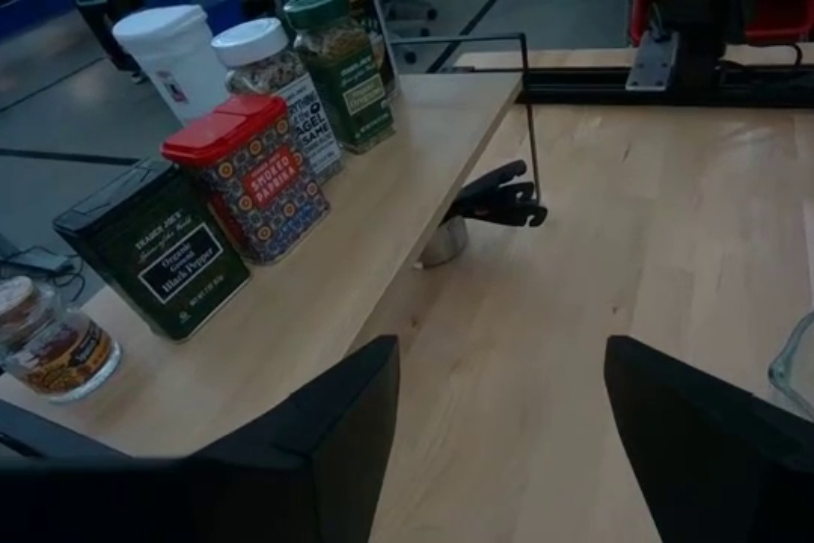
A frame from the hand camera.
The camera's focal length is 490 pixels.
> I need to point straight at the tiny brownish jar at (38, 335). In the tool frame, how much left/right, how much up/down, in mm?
left: 216, down: 52
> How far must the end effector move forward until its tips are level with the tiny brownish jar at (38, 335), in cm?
11.4
